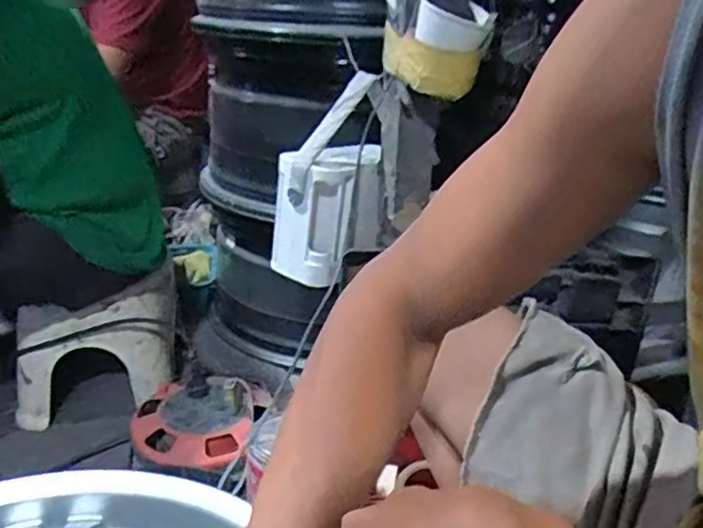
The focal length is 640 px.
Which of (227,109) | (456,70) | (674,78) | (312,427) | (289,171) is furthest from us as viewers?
(227,109)

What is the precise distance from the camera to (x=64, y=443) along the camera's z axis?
90.4cm

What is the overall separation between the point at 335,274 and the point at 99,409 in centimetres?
45.1

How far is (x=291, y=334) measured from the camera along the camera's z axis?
1.165m

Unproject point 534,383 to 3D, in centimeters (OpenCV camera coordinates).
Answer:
(14.8, 9.7, 52.0)

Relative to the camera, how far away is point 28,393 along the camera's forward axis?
94.2 centimetres

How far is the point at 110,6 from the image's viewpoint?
4.072ft

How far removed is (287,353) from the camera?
1.191 metres

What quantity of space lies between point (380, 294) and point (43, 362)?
709mm

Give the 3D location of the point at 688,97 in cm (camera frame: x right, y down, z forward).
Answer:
(12.4, -6.1, 23.8)

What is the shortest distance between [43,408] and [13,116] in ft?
1.475

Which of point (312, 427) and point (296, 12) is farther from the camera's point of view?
point (296, 12)

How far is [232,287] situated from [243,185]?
0.198m

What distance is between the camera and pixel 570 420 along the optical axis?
0.498m

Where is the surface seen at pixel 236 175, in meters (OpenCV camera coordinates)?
(-0.190, -0.146, 1.062)

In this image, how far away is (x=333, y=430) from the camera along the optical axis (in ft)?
1.240

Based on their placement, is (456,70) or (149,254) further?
(149,254)

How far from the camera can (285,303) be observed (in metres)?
1.095

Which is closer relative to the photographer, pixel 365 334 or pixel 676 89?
pixel 676 89

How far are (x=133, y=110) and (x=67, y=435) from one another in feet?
2.496

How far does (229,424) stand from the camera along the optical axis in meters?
0.862

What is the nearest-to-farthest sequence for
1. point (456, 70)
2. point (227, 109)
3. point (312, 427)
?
point (312, 427), point (456, 70), point (227, 109)

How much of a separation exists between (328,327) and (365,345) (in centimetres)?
3.1
